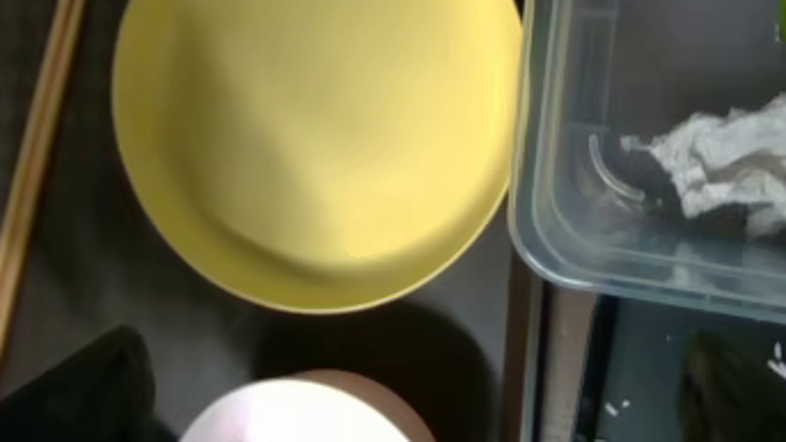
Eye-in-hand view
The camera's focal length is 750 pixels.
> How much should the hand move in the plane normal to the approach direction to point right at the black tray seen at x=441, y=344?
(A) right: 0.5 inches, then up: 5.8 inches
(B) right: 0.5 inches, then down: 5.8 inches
B
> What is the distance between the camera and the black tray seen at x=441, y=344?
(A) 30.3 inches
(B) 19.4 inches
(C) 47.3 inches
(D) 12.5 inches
D
